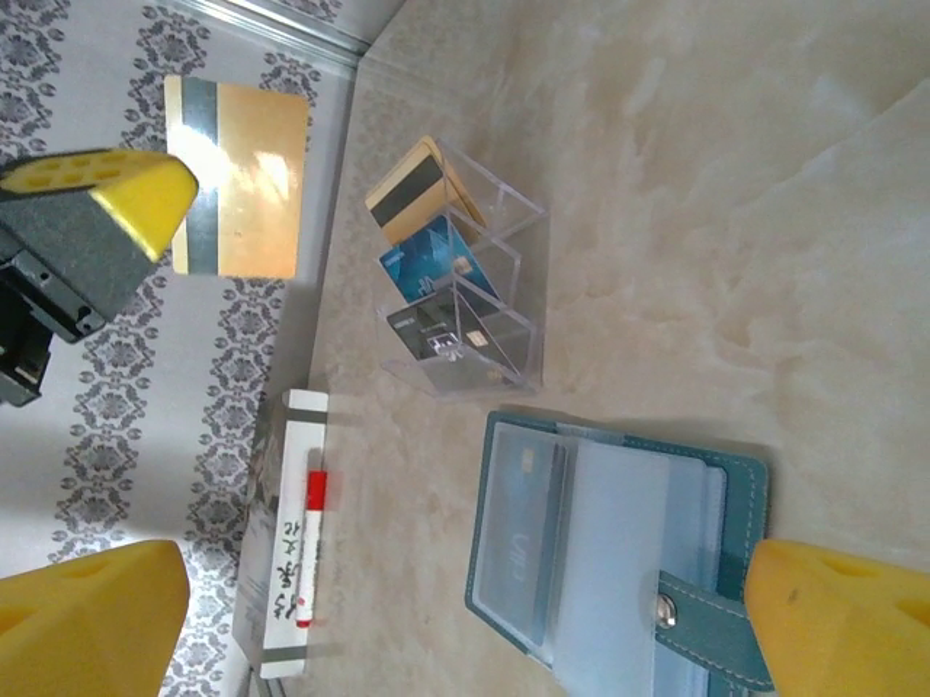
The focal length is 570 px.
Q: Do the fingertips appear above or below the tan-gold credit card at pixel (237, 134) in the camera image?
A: below
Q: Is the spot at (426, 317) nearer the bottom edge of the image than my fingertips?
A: no
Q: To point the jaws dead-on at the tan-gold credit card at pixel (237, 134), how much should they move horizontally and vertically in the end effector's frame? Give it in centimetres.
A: 9.3 left, then 5.3 up
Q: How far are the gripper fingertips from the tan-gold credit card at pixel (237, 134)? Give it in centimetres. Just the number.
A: 21.1
